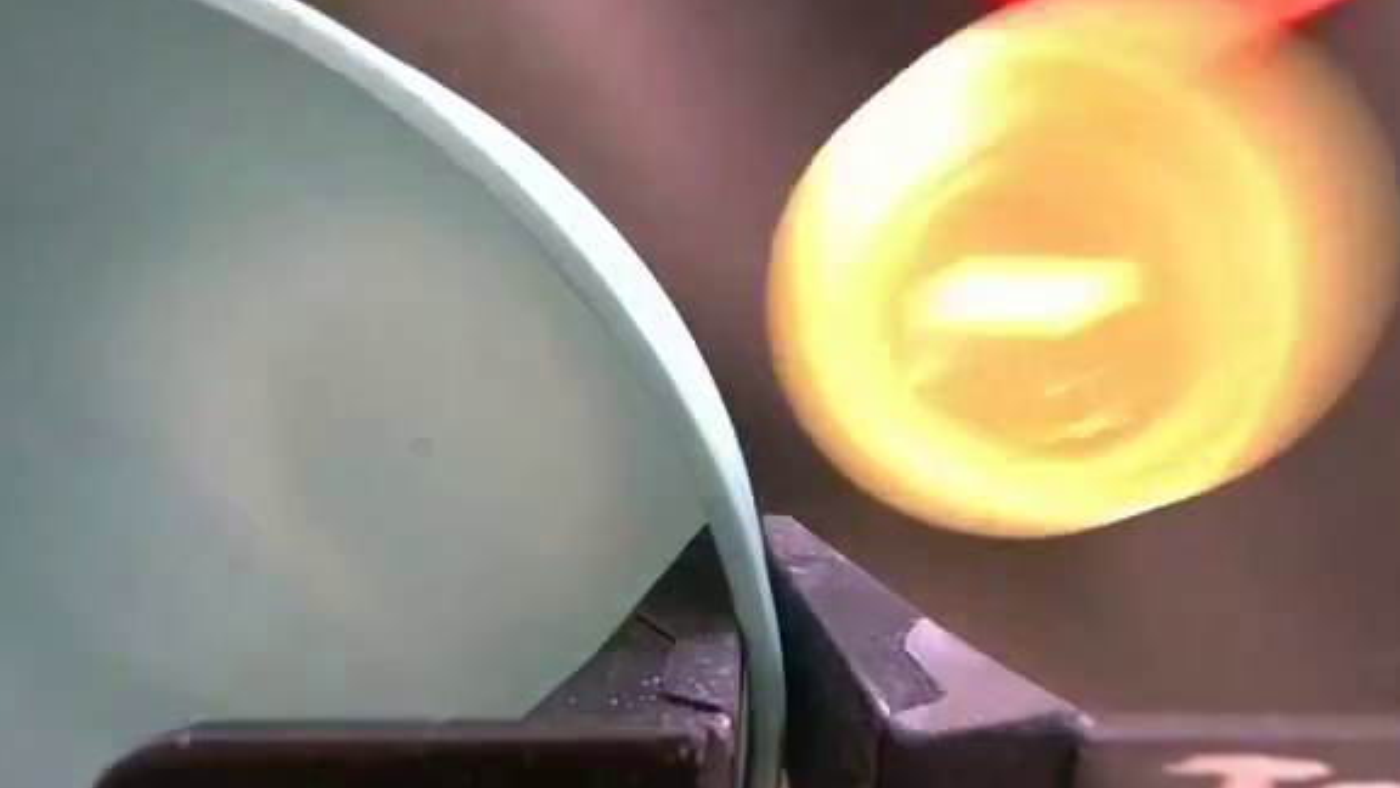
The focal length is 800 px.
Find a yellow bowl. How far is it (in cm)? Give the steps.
Location: (1087, 237)
Opposite edges: (775, 362), (1381, 160)
Size in pixels = sqrt((1381 - 775)**2 + (362 - 160)**2) = 639 px
Physical size ~ 16.5 cm
Distance from the camera = focal length * physical size / size in pixels = 800 * 16.5 / 639 = 20.7 cm
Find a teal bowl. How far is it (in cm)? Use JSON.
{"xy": [331, 463], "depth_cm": 13.0}
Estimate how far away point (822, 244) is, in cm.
21.1
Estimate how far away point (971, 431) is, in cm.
22.4
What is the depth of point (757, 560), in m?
0.083
